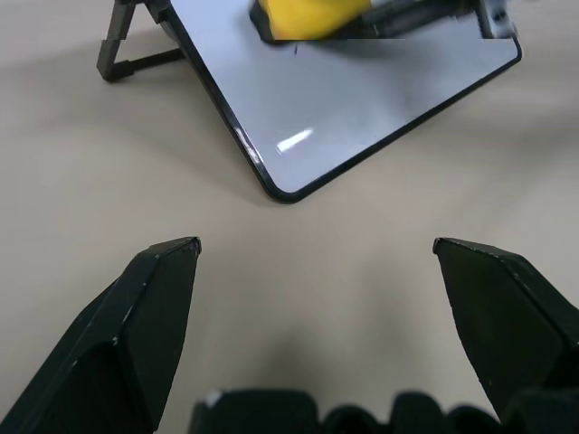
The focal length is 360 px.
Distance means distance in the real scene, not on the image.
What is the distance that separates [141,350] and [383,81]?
0.186 m

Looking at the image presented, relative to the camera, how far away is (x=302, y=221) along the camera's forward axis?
0.159 meters

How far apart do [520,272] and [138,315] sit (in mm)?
73

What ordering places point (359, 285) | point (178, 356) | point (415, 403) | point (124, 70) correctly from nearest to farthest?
point (415, 403) → point (178, 356) → point (359, 285) → point (124, 70)

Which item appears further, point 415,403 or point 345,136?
point 345,136

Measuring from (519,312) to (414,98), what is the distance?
169mm

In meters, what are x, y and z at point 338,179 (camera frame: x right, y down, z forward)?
(0.024, -0.019, 0.177)

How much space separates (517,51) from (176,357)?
316 mm

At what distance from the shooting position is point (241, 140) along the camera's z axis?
0.516 feet

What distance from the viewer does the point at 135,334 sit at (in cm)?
6.1

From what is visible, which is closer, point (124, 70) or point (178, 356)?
point (178, 356)

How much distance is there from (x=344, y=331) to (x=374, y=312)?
1.4 centimetres

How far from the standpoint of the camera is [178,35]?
152 millimetres

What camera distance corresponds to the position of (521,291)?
0.067m

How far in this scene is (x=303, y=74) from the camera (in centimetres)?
17.6

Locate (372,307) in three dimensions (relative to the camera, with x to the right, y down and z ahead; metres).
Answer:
(0.030, 0.033, 0.130)

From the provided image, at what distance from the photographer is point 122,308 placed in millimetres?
62

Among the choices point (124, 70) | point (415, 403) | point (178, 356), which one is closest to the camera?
point (415, 403)

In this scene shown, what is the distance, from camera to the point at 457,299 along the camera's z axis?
91mm

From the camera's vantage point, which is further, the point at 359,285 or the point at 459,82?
the point at 459,82

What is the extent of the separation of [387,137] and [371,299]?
10.0 cm

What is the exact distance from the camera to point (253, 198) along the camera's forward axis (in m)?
0.164

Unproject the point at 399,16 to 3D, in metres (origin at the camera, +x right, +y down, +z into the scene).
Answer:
(0.050, -0.093, 0.162)
